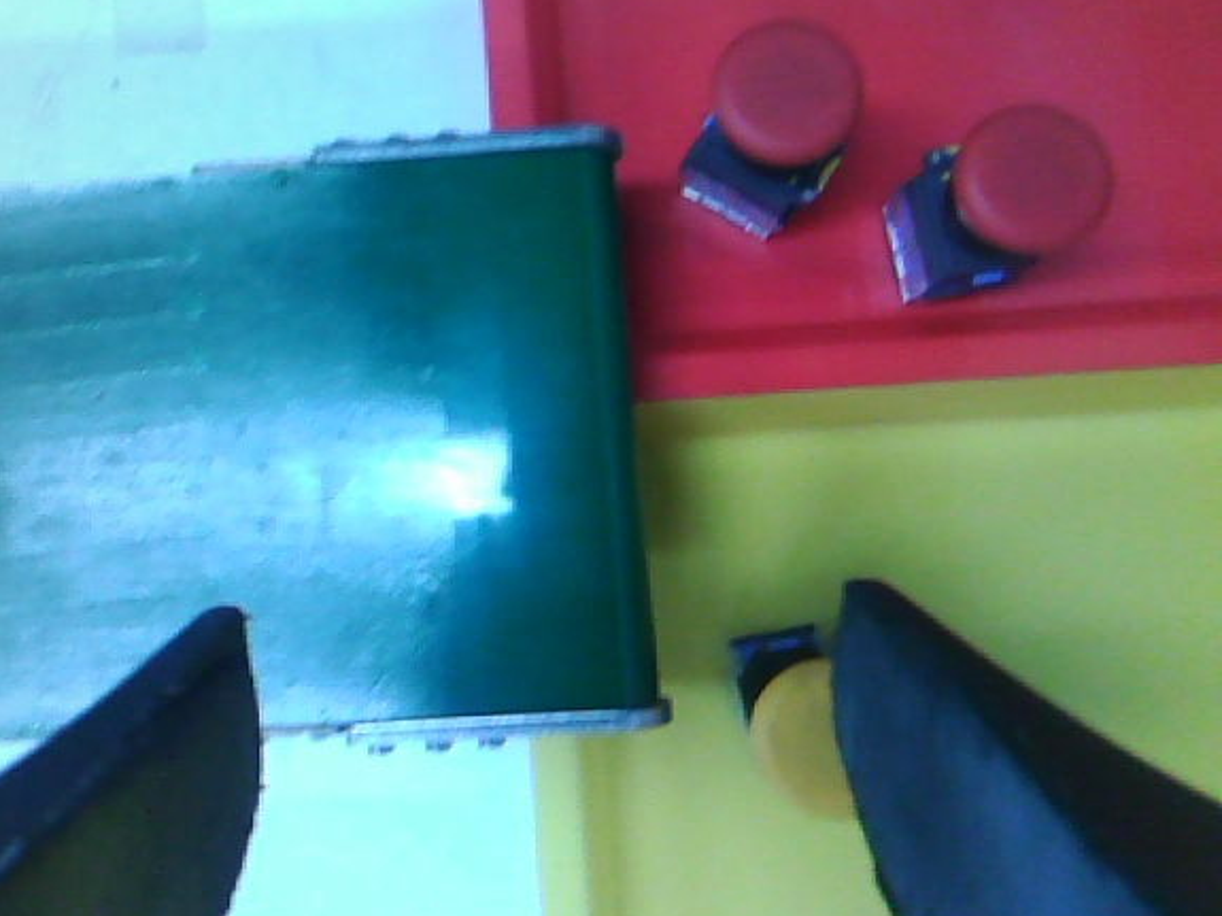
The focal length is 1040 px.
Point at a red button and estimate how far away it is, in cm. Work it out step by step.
Location: (1031, 171)
Endpoints: (962, 145), (1101, 214)
Span in pixels = √((1101 − 962)² + (214 − 145)²) = 155 px
Real span ≈ 3.8 cm
Depth = focal length × real span / span in pixels = 1040 × 3.8 / 155 = 25.5 cm
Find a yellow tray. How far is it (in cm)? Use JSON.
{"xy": [1044, 511], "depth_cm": 33.1}
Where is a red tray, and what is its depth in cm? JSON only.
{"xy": [982, 9], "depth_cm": 34.6}
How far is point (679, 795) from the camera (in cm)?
32.6
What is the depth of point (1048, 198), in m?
0.262
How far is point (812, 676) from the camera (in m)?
0.256
